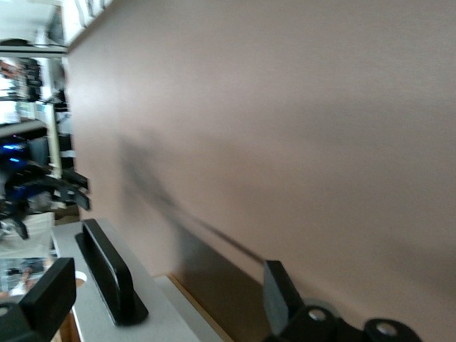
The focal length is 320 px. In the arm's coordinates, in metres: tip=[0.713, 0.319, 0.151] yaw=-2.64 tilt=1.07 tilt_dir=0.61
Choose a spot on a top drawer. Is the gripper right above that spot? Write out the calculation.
Top drawer: at (105, 298)
Going straight down, the gripper lands at: (355, 207)
Gap right in the image ≈ -0.119 m
Gap up in the image ≈ -0.094 m
Image right, in the arm's axes = (cos(yaw), sin(yaw)) = (cos(-2.64), sin(-2.64)) = (-0.877, -0.481)
Image up, in the arm's axes = (-sin(yaw), cos(yaw)) = (0.481, -0.877)
Move = gap right · image right + gap up · image up = -0.119 · (-0.877, -0.481) + (-0.094) · (0.481, -0.877) = (0.059, 0.140) m
New position = tip + move = (0.713, 0.319) + (0.059, 0.140) = (0.772, 0.459) m
Distance to move = √(0.059² + 0.140²) = 0.152 m
Lined up (within 0.02 m)? 0.152 ≥ 0.02, so no
